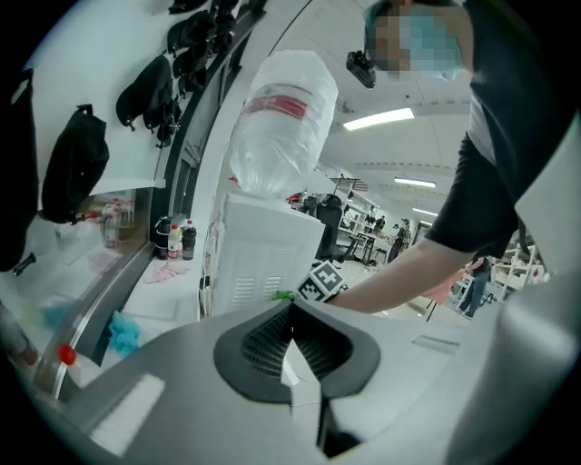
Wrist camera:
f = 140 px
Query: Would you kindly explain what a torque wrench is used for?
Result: A torque wrench is used to tighten a bolt or nut to a specific torque.
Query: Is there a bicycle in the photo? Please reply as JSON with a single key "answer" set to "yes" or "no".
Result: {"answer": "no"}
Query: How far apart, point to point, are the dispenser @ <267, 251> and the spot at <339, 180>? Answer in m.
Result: ~5.28 metres
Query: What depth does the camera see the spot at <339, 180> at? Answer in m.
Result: Looks like 4.81 metres.
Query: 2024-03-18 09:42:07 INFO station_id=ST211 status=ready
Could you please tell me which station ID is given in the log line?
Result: ST211
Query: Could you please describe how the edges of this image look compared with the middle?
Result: The corners are dark and the view is curved, as with a fisheye lens.
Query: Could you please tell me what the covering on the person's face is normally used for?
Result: A face mask is normally used to cover the nose and mouth and help limit the spread of germs or dust.
